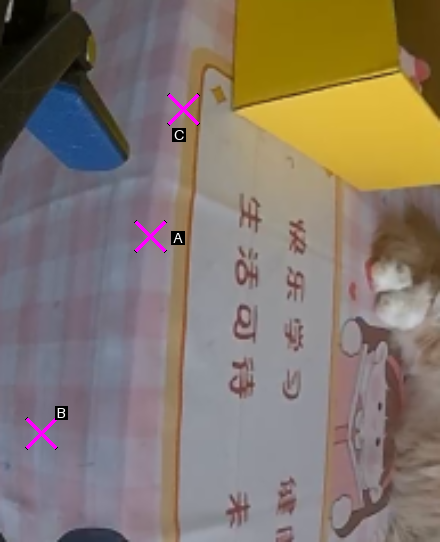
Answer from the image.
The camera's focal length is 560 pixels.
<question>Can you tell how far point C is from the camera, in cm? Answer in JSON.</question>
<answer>{"estimate_cm": 32.5}</answer>
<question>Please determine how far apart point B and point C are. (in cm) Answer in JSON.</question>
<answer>{"estimate_cm": 21.0}</answer>
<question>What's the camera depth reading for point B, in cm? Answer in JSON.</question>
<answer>{"estimate_cm": 31.1}</answer>
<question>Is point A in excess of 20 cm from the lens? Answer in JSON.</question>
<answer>{"estimate": true}</answer>
